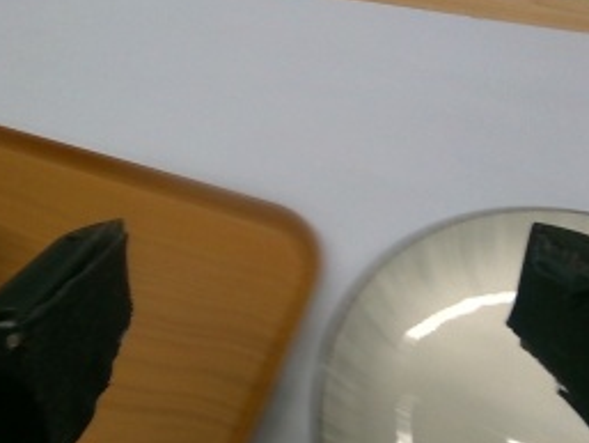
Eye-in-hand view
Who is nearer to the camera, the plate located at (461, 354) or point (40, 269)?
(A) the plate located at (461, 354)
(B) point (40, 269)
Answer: (B)
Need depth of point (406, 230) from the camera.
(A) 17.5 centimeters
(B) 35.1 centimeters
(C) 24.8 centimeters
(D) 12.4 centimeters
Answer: (C)
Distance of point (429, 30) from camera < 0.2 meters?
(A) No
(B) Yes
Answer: (A)
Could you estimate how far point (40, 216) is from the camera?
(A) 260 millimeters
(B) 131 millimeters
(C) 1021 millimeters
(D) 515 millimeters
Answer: (A)
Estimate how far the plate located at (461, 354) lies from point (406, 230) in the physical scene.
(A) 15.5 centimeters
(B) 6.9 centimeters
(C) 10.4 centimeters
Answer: (B)
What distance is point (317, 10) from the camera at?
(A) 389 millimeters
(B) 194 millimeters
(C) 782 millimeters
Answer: (A)
